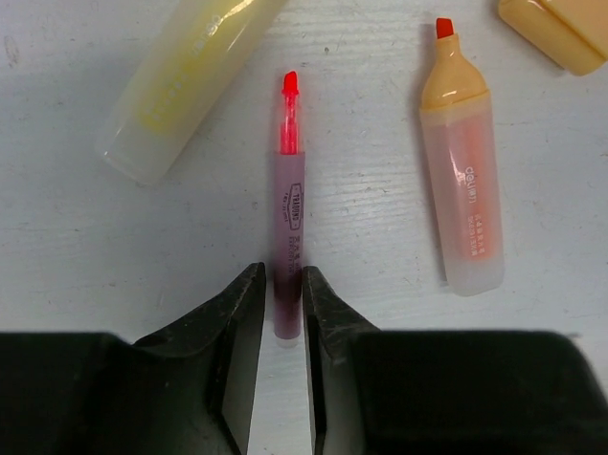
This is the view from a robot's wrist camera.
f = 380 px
Relative to the camera, the surface at x=128, y=179 sits at a depth of 13.2 cm.
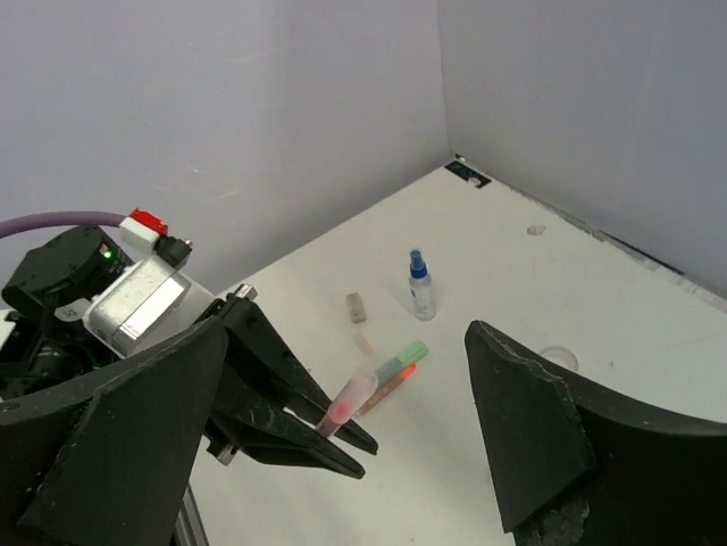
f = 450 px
Relative to the camera, the surface at x=598, y=353 sits at a depth of 58.0 cm.
